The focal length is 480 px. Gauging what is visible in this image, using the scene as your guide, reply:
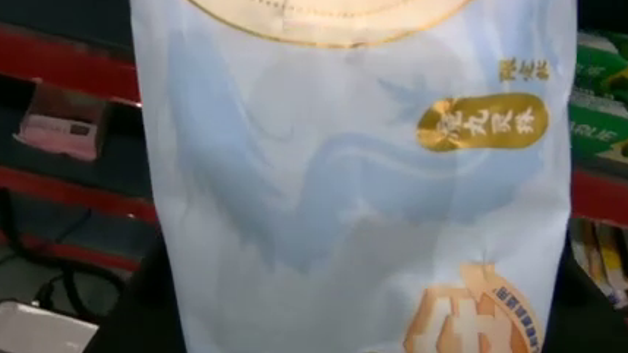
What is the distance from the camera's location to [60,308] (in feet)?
3.772

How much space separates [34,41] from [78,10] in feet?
0.132

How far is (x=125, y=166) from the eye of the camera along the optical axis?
0.751m

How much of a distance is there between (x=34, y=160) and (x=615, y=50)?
29.71 inches

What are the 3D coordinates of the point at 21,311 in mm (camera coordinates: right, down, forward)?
(-607, 280, 986)

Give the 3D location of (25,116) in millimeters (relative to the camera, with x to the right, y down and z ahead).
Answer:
(-436, -90, 719)

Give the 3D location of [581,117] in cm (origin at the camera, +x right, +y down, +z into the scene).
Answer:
(20.0, -4.4, 36.5)

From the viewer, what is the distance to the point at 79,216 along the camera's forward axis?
3.629 ft

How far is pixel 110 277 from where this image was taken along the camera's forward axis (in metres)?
1.178

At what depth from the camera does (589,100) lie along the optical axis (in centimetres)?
36.2

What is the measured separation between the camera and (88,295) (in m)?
1.169

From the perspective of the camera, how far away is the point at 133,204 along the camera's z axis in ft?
2.475

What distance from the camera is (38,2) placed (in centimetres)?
36.7

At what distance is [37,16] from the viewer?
363mm

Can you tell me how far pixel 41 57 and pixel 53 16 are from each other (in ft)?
0.107
